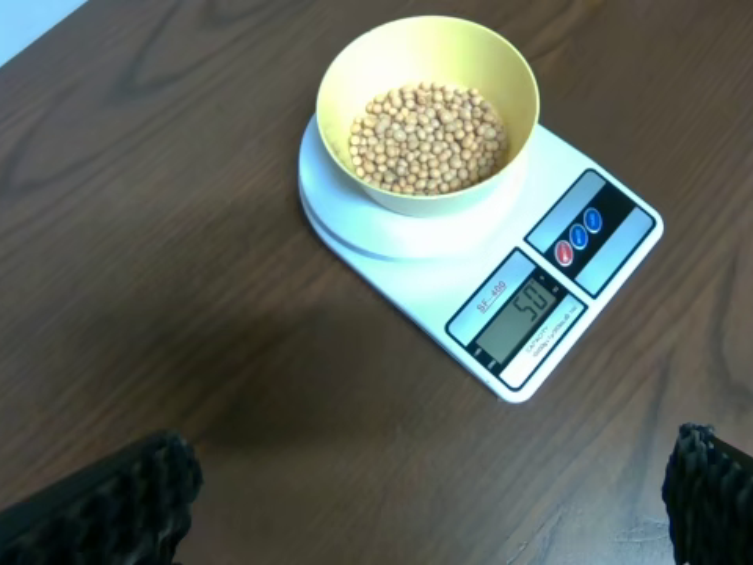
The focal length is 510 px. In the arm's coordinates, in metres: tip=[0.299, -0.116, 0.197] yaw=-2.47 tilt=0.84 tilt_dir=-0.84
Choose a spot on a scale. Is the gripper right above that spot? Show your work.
Scale: at (502, 273)
Going straight down, the gripper lands at: (456, 481)
Gap right in the image ~ 0.029 m
Gap up in the image ~ 0.114 m
Image right, in the arm's axes = (cos(yaw), sin(yaw)) = (cos(-2.47), sin(-2.47)) = (-0.783, -0.622)
Image up, in the arm's axes = (-sin(yaw), cos(yaw)) = (0.622, -0.783)
Move = gap right * image right + gap up * image up = 0.029 * (-0.783, -0.622) + 0.114 * (0.622, -0.783) = (0.048, -0.107) m
New position = tip + move = (0.299, -0.116) + (0.048, -0.107) = (0.347, -0.223) m
Distance to move = sqrt(0.048**2 + (-0.107)**2) = 0.117 m
Lined up (within 0.02 m)? 0.117 >= 0.02, so no
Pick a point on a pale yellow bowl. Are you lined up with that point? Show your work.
Pale yellow bowl: at (429, 47)
Going straight down, the gripper lands at: (456, 481)
Gap right in the image ~ -0.012 m
Gap up in the image ~ 0.238 m
Image right, in the arm's axes = (cos(yaw), sin(yaw)) = (cos(-2.47), sin(-2.47)) = (-0.783, -0.622)
Image up, in the arm's axes = (-sin(yaw), cos(yaw)) = (0.622, -0.783)
Move = gap right * image right + gap up * image up = -0.012 * (-0.783, -0.622) + 0.238 * (0.622, -0.783) = (0.157, -0.179) m
New position = tip + move = (0.299, -0.116) + (0.157, -0.179) = (0.456, -0.295) m
Distance to move = sqrt(0.157**2 + (-0.179)**2) = 0.238 m
Lined up (within 0.02 m)? 0.238 >= 0.02, so no
